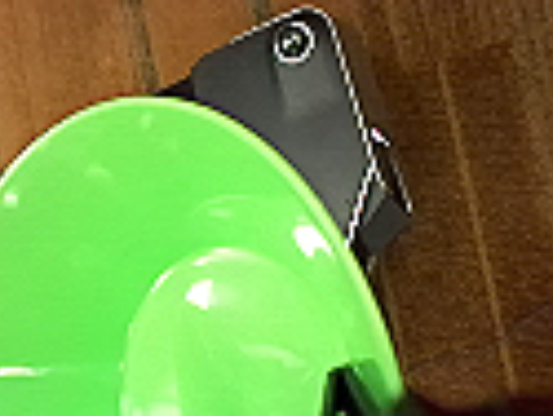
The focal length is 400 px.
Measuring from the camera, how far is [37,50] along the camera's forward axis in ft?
3.694

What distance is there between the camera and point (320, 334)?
0.157 metres

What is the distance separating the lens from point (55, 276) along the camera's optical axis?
0.184m

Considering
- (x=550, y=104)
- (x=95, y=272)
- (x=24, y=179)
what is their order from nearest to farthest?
(x=24, y=179) < (x=95, y=272) < (x=550, y=104)

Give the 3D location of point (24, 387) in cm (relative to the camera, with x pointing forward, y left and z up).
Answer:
(17.9, 10.9, -7.8)

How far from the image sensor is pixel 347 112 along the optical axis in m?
0.514

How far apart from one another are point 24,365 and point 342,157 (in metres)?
0.406

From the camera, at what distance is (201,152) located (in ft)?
0.518

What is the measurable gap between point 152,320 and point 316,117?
0.398 metres

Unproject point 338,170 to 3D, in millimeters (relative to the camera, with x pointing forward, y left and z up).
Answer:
(510, -80, 48)

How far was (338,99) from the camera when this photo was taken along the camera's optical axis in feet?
1.711

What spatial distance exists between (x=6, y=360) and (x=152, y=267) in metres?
0.071

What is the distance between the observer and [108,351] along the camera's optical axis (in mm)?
193

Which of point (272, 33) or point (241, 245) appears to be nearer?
point (241, 245)

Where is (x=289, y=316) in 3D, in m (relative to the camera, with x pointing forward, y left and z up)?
(0.167, -0.006, -0.045)

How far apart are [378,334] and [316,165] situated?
0.425 metres

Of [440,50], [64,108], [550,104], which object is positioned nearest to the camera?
[550,104]

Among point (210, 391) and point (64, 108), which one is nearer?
point (210, 391)

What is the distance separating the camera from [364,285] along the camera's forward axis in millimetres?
113

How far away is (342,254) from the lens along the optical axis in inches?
4.92

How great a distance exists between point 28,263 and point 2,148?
4.078 ft

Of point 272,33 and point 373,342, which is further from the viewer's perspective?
point 272,33

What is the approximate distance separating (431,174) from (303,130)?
0.972 feet
